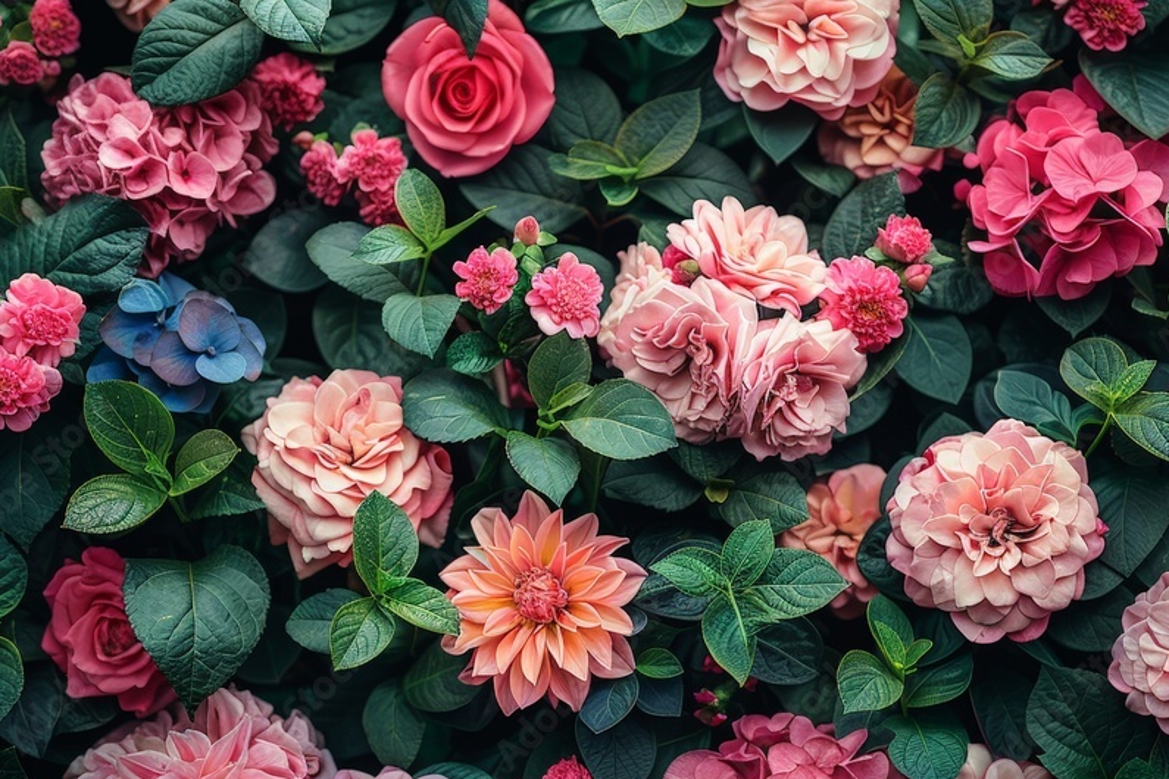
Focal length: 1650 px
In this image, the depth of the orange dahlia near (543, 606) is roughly 73.3 cm.
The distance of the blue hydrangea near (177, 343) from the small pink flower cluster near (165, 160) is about 8.3 cm.
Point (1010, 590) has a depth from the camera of 72.8 cm.
